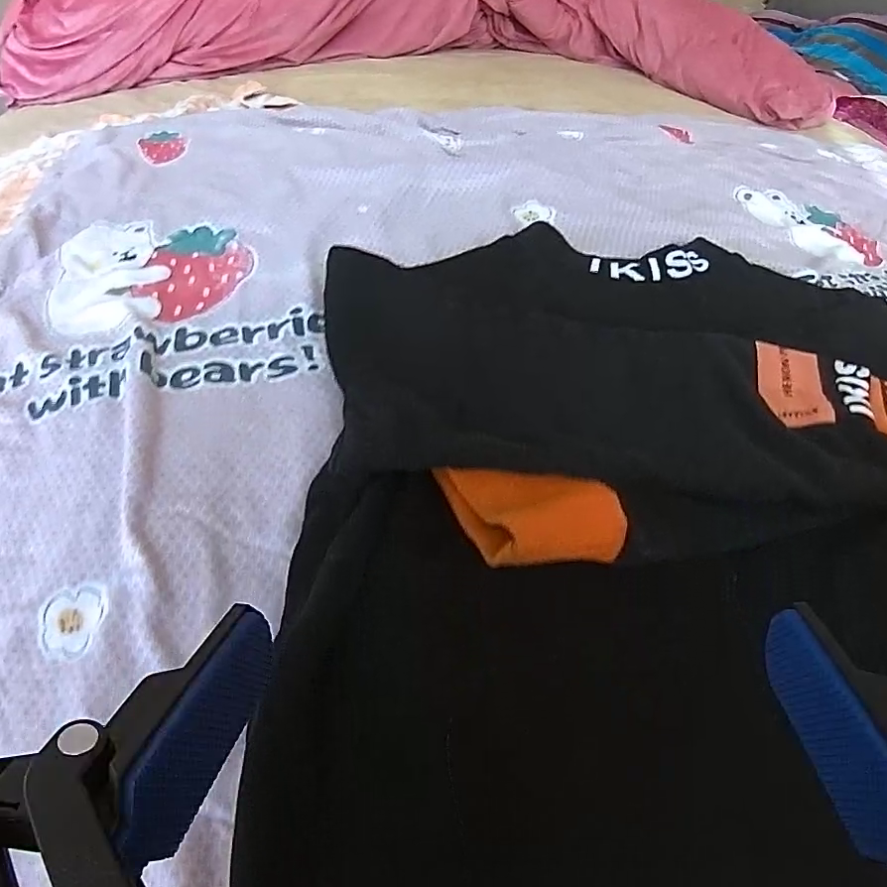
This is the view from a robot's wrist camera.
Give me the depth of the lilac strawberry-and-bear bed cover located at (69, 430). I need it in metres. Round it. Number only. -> 0.25
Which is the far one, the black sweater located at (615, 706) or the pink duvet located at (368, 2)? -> pink duvet
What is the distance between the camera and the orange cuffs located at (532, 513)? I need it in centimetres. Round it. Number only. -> 22
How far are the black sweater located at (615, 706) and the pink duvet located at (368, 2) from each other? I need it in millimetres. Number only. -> 1141
